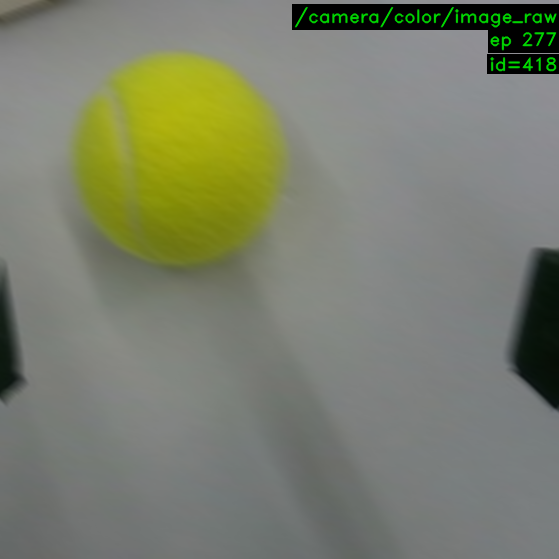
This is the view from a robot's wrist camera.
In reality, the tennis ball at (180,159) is 0.06m wide.
